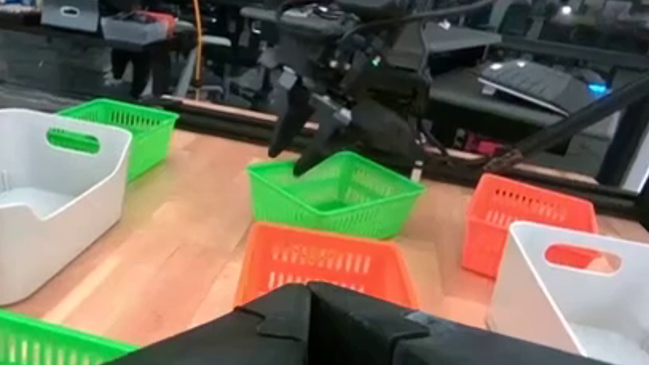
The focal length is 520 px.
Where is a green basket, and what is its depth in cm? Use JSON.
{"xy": [356, 180], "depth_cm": 57.5}
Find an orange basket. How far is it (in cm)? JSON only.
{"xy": [507, 201], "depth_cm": 56.3}
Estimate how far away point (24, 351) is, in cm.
26.0
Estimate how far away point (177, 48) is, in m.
2.152
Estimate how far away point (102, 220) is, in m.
0.449
